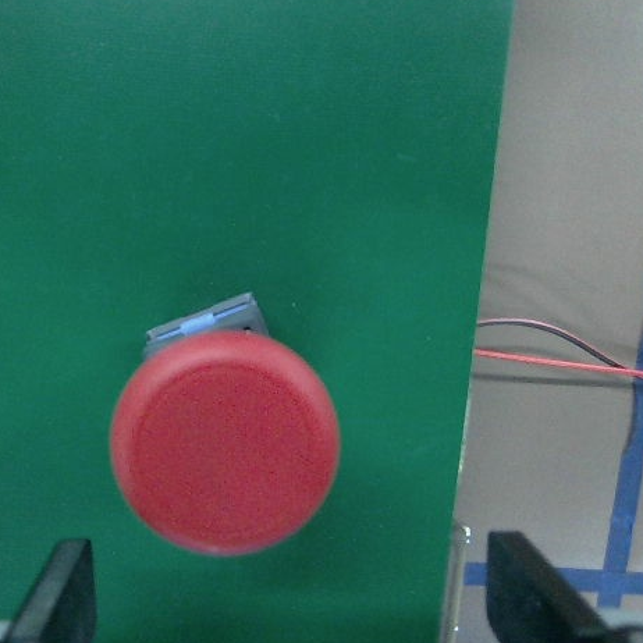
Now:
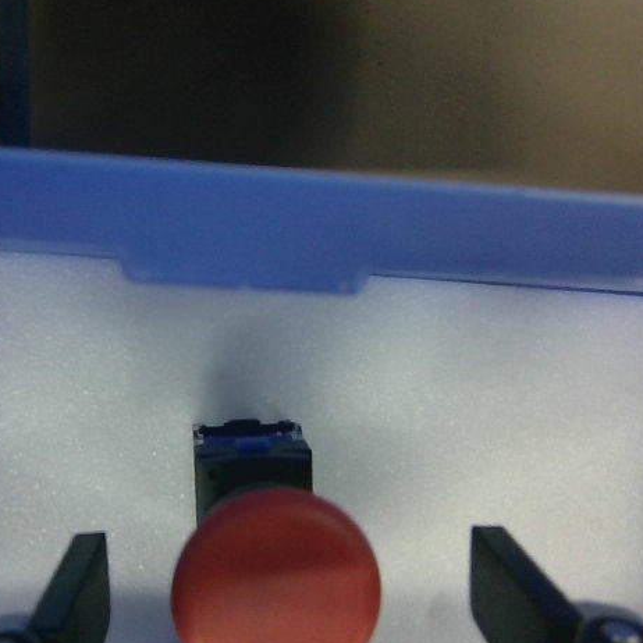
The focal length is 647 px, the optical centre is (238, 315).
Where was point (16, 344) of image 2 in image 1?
out of view
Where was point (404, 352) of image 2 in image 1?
out of view
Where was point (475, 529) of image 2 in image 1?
on the gripper
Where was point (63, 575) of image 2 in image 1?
on the gripper
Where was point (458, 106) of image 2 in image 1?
out of view
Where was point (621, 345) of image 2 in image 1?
out of view
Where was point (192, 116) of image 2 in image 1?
out of view
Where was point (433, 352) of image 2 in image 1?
out of view
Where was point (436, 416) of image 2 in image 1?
out of view
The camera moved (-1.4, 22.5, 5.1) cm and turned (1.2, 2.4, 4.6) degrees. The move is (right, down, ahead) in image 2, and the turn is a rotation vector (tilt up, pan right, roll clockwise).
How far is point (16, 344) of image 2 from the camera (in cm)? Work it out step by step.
In image 1: out of view, so can't triangulate
Depth ≈ 18.7 cm
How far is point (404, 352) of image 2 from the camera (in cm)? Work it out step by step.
In image 1: out of view, so can't triangulate
Depth ≈ 19.5 cm
